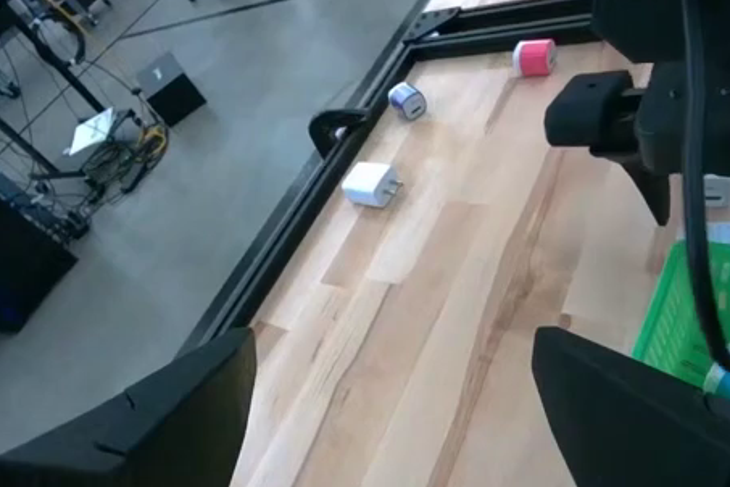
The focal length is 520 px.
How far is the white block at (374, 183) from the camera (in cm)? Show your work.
Real size ~ 5.5 cm
Opposite edges: (344, 178), (397, 188)
Size in pixels = sqrt((397 - 344)**2 + (188 - 178)**2) = 54 px
Depth = focal length * real size / size in pixels = 520 * 5.5 / 54 = 53.0 cm
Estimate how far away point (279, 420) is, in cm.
42.1
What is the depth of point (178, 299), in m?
2.111
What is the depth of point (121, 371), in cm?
198.3
